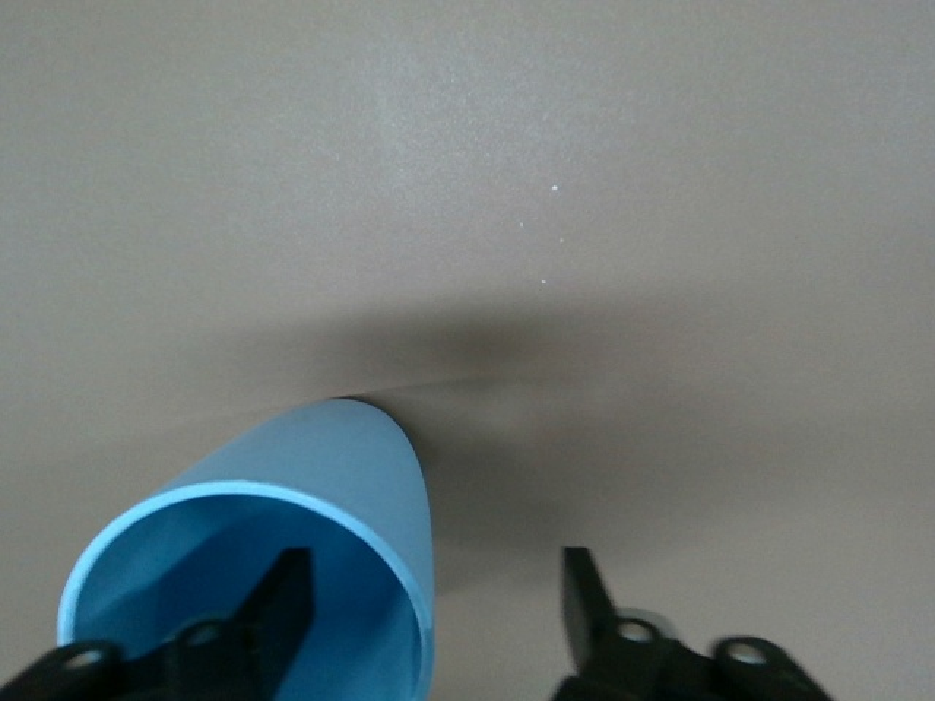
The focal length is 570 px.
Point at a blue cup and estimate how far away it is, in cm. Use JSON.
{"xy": [326, 481], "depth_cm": 12.6}
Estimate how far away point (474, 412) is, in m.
0.213
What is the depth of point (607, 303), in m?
0.206
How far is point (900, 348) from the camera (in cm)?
21.3
